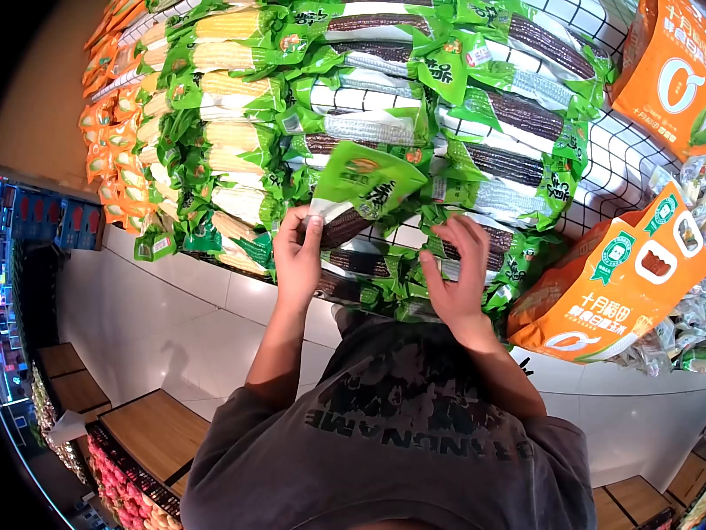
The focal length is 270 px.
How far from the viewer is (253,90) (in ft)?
1.08

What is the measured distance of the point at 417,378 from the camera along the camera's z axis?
1.034 feet

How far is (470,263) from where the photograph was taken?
0.965ft

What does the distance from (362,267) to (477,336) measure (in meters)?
0.27

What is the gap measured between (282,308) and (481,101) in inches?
15.33

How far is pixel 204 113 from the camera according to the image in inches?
14.36

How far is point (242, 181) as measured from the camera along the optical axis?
0.47 metres

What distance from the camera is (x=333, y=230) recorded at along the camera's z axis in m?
0.36

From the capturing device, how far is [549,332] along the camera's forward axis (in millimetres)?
336

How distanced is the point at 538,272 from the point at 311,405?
1.453ft

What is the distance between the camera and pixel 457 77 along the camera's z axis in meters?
0.25

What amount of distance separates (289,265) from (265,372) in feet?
0.54

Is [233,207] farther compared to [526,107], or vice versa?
[233,207]

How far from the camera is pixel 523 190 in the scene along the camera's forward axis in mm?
339

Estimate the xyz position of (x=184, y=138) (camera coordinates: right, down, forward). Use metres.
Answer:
(-0.331, -0.239, 0.403)

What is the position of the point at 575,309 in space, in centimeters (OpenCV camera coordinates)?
(30.9, 6.4, 28.0)

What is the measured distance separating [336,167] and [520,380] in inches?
14.66

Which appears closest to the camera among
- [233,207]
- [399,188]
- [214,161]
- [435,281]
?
[399,188]

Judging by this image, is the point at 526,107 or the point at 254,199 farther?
the point at 254,199

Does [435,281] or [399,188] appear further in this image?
[435,281]

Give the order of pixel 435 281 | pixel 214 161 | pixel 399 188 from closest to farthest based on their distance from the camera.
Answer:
pixel 399 188, pixel 435 281, pixel 214 161

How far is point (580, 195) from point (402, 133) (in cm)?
35.5

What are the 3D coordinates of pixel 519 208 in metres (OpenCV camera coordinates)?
(0.253, -0.087, 0.349)
